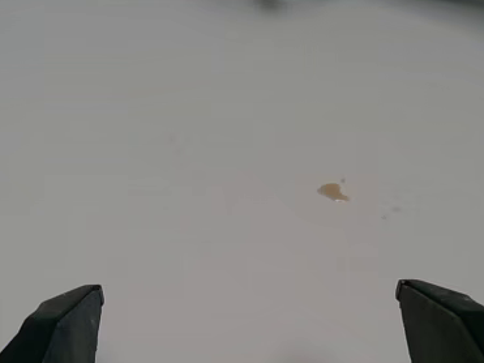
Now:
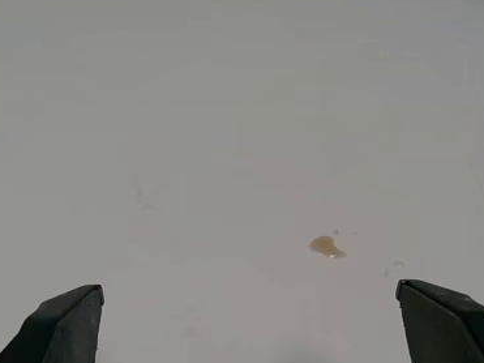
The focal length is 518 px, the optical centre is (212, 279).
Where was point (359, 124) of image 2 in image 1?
[397, 122]
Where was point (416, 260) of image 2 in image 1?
[444, 264]
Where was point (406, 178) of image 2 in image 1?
[440, 179]
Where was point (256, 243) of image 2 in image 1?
[285, 240]
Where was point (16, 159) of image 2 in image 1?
[57, 146]
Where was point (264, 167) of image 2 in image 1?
[297, 163]
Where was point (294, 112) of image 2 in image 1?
[331, 107]
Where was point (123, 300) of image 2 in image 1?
[153, 290]
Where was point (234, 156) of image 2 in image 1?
[268, 150]
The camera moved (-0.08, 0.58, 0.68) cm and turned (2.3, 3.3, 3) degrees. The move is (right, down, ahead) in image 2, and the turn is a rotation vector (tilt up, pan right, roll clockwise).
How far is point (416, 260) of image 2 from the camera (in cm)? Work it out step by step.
In image 1: (444, 264)
Lens distortion: small
With the camera's turn undone = (444, 264) rotated by (-2.3, -3.3, -3) degrees = (408, 274)
Disparity in y = 274 - 260 = 14 px
Pixels from centre = 274 - 279 = -5 px
Depth = (focal length * move down - pixels from centre * move ahead) / disparity = (518 * 0.58 - (-5) * 0.68) / 14 = (300.44 - (-3.4)) / 14 = 303.84 / 14 = 21.7 cm
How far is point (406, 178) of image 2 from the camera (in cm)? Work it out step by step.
In image 1: (440, 179)
Lens distortion: small
With the camera's turn undone = (440, 179) rotated by (-2.3, -3.3, -3) degrees = (399, 192)
Disparity in y = 192 - 178 = 14 px
Pixels from centre = 192 - 279 = -87 px
Depth = (focal length * move down - pixels from centre * move ahead) / disparity = (518 * 0.58 - (-87) * 0.68) / 14 = (300.44 - (-59.16)) / 14 = 359.6 / 14 = 25.7 cm
